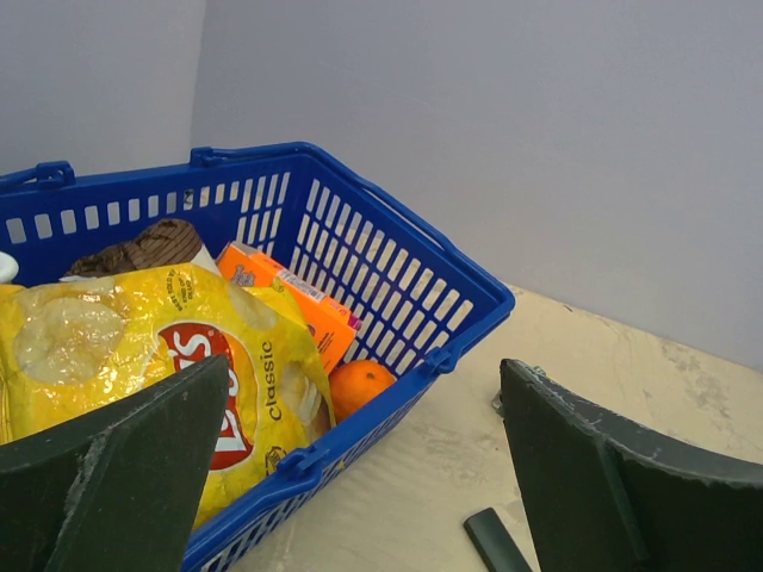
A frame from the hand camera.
The sideways correction needed to align the end effector with the orange box located at (x=247, y=267) is thirteen centimetres to the left.
